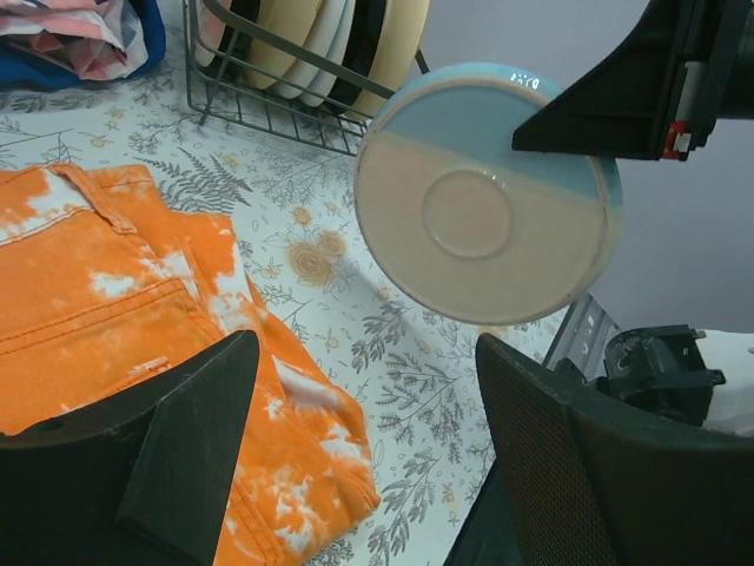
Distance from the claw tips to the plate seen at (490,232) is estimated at 8.7 in.
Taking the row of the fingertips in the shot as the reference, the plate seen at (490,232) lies above it.
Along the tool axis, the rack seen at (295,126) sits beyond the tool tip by 13.8 in.
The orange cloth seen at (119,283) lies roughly 6.8 in from the fingertips.
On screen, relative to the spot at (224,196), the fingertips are lower.
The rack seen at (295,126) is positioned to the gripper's left.
